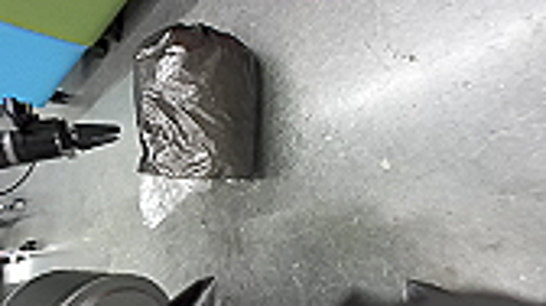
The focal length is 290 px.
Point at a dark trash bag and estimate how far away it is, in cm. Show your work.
Pixel: (196, 105)
Edges: (196, 24), (196, 177)
Apparent size = 177 - 24 = 153 px
True size ~ 29.0 cm
Distance from the camera = focal length * true size / apparent size = 290 * 29.0 / 153 = 55.0 cm
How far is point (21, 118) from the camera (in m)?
0.485
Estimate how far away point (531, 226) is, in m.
0.376
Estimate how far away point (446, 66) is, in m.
0.449
